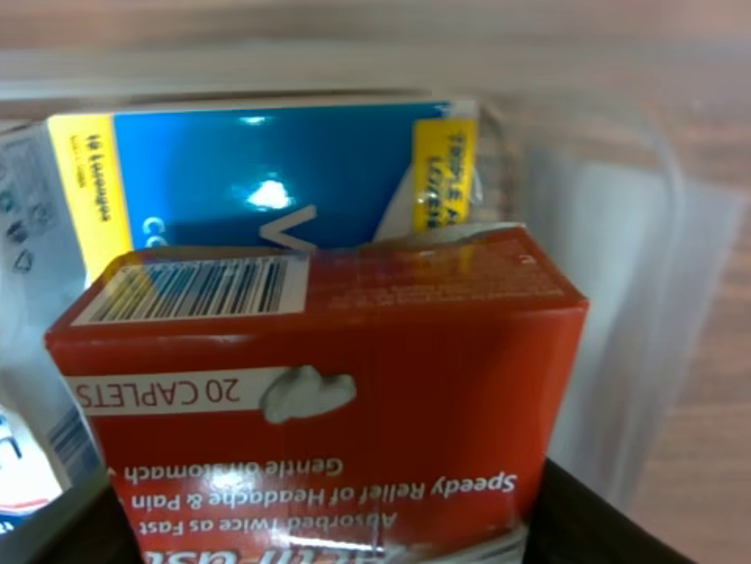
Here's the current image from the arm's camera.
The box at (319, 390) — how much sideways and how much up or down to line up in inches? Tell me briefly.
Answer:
0.0 inches left and 1.3 inches up.
